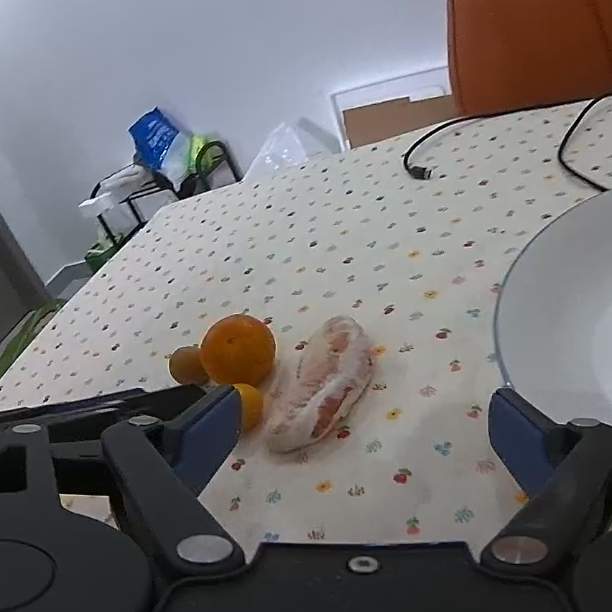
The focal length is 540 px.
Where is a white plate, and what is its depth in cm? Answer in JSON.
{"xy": [564, 238], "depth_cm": 26.0}
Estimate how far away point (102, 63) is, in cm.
189.3
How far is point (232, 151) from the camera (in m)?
2.011
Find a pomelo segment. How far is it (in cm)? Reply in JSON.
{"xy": [324, 382], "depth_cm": 25.7}
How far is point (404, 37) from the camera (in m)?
1.624
